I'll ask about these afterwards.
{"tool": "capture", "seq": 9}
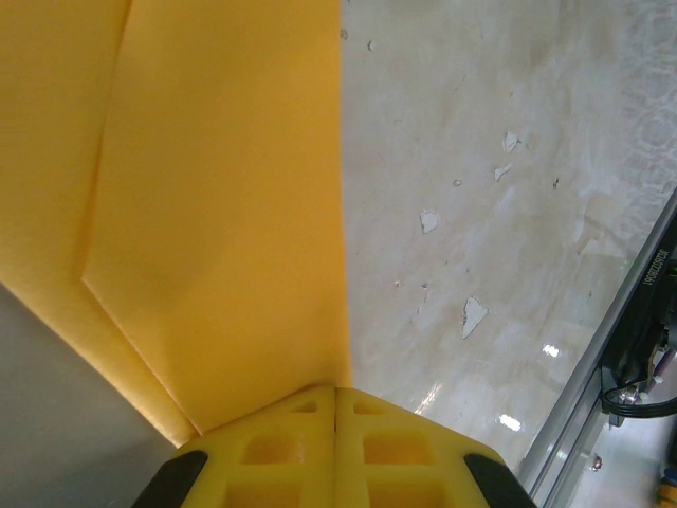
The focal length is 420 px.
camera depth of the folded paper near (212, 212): 6.6 cm.
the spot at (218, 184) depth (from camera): 6.6 cm.
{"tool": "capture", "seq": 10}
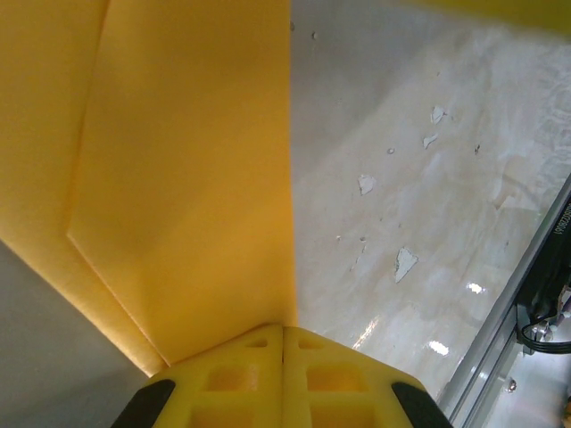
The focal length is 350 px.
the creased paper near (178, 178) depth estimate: 6.6 cm.
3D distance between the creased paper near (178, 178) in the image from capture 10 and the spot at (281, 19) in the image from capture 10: 4.2 cm.
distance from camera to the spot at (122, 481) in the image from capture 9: 6.7 cm.
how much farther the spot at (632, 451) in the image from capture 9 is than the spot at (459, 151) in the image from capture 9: 26.7 cm.
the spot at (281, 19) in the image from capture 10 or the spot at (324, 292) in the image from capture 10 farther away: The spot at (324, 292) in the image from capture 10.
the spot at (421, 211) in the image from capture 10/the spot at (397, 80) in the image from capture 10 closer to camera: The spot at (397, 80) in the image from capture 10.
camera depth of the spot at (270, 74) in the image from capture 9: 6.9 cm.
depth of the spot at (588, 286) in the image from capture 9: 21.3 cm.
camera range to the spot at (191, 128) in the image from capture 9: 6.1 cm.
